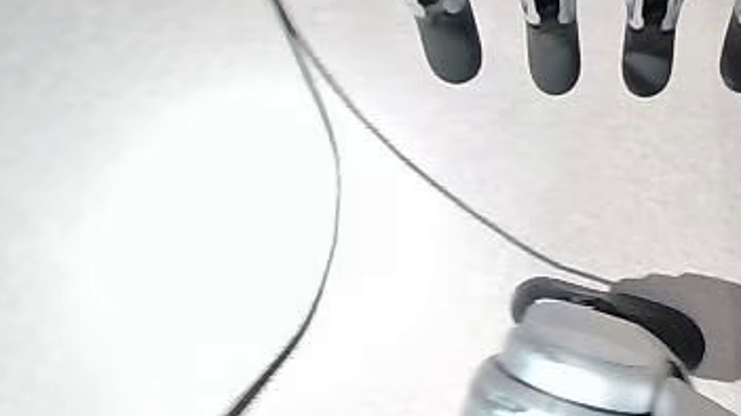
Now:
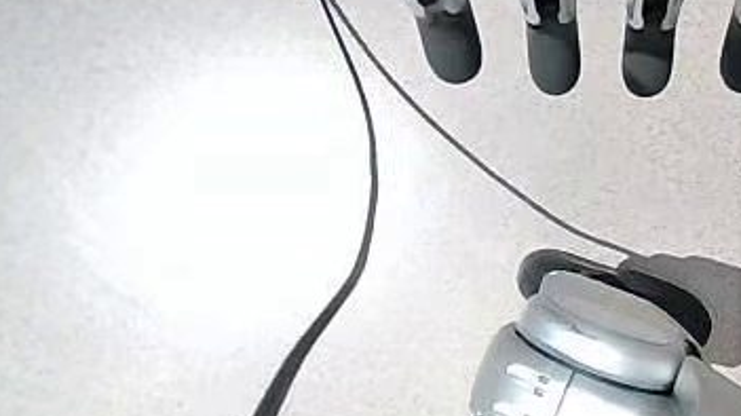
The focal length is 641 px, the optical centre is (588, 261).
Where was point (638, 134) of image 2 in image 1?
[620, 157]
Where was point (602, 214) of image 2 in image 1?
[588, 240]
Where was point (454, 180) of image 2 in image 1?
[439, 216]
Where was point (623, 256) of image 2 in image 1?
[613, 279]
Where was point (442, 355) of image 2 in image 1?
[437, 390]
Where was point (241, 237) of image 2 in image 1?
[232, 286]
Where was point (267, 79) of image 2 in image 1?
[249, 130]
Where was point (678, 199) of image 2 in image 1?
[664, 219]
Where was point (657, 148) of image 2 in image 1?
[639, 170]
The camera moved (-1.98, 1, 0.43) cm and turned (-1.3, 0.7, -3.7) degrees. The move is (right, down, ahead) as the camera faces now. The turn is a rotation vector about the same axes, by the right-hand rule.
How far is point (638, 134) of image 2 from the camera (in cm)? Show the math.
In image 1: (620, 157)
Lens distortion: small
Corrected for the turn = (620, 157) rotated by (1.3, -0.7, 3.7) degrees = (619, 144)
Disparity in x = 619 - 638 = -19 px
Pixels from centre = 619 - 588 = 31 px
Depth = (focal length × move right - pixels from centre × move ahead) / disparity = (641 × (-1.98) - 31 × 0.43) / (-19) = (-1269.18 - 13.33) / (-19) = -1282.51 / (-19) = 67.5 cm
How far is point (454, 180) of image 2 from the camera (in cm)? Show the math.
In image 1: (439, 216)
Lens distortion: small
Corrected for the turn = (439, 216) rotated by (1.3, -0.7, 3.7) degrees = (434, 191)
Disparity in x = 434 - 454 = -20 px
Pixels from centre = 434 - 588 = -154 px
Depth = (focal length × move right - pixels from centre × move ahead) / disparity = (641 × (-1.98) - (-154) × 0.43) / (-20) = (-1269.18 - (-66.22)) / (-20) = -1202.96 / (-20) = 60.1 cm
